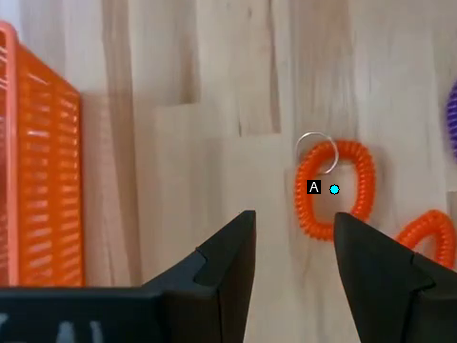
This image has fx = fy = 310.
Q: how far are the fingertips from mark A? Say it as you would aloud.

Seven centimetres

